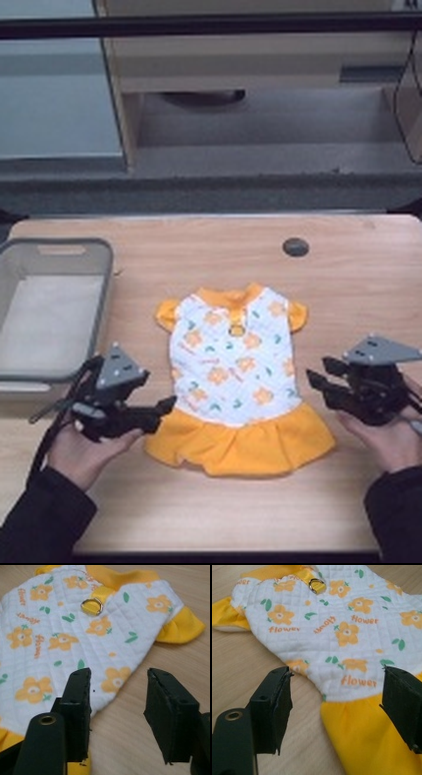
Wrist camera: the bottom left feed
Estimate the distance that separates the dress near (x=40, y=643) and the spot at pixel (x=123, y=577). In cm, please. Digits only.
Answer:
13.2
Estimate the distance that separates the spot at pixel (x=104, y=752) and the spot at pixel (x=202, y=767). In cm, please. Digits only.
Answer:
9.9
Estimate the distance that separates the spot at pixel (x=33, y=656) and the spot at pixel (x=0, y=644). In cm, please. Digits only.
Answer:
3.7
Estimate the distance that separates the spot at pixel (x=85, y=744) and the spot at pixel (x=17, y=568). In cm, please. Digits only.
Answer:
34.6
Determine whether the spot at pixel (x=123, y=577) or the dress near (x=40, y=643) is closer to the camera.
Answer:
dress near (x=40, y=643)
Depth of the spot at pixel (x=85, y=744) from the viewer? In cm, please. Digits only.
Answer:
7.8
